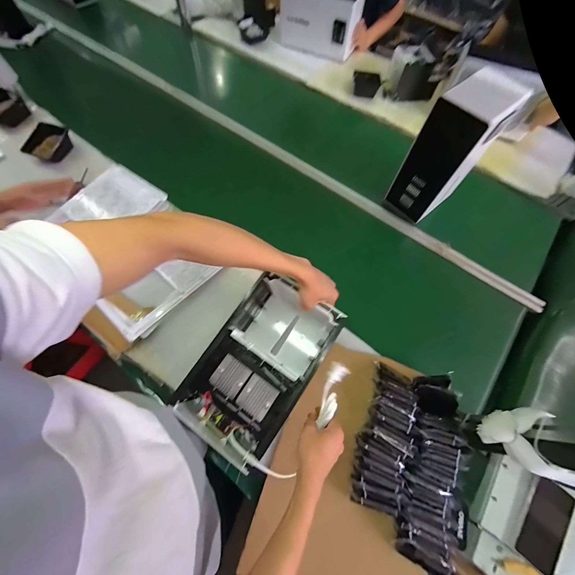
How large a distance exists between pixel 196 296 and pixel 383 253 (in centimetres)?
71.1

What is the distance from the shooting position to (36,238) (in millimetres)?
214

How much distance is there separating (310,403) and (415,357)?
52.6 cm

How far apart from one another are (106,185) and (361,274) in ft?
2.991

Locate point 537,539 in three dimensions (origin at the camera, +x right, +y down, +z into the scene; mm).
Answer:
(489, 493, 510)

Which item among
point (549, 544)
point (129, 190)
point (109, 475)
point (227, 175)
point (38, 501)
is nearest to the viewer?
point (38, 501)

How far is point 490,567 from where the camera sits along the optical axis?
0.519 meters

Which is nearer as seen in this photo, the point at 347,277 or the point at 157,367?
the point at 157,367

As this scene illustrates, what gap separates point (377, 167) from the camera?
1.279 m

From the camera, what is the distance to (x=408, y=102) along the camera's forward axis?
3.830 ft

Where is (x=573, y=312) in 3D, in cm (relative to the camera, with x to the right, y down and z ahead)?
(85.9, 7.4, 78.3)

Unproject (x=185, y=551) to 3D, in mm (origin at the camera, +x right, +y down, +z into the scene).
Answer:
(-91, 237, 234)

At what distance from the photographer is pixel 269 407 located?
0.539 meters

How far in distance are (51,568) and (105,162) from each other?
111.9 cm

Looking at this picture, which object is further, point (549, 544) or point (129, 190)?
point (129, 190)

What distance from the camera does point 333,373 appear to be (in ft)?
1.583

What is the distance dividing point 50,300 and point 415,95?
1455mm

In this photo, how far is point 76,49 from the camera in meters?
1.349

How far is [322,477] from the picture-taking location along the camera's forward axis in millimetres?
402

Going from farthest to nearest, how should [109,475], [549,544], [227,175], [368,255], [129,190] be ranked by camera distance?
[227,175] > [368,255] > [129,190] > [549,544] > [109,475]

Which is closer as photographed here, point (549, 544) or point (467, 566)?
point (549, 544)

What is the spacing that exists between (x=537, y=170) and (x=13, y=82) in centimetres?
209.3

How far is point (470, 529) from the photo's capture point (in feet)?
1.827
